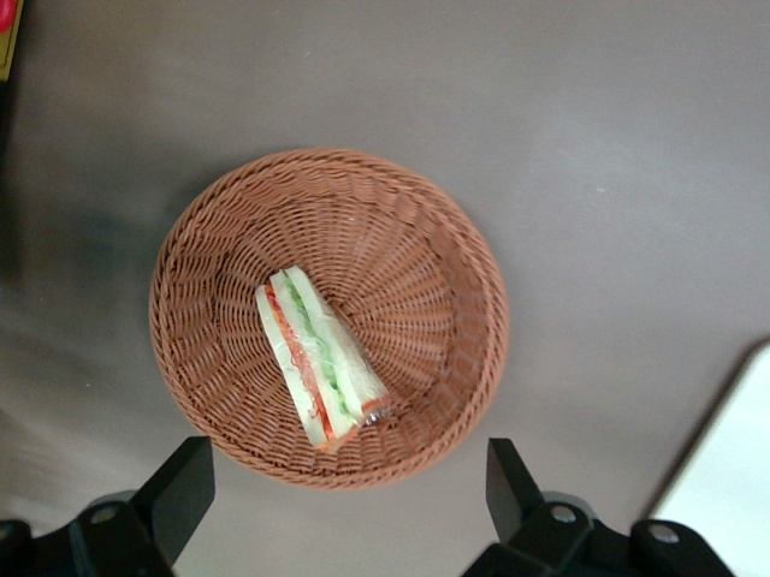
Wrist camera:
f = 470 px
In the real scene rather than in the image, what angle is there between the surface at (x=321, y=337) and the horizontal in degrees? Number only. 56
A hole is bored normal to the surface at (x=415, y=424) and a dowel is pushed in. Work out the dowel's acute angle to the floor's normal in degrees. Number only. 62
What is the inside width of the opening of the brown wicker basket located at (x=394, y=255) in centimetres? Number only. 27.2
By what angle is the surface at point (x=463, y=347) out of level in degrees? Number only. 60
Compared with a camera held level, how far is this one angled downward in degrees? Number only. 75
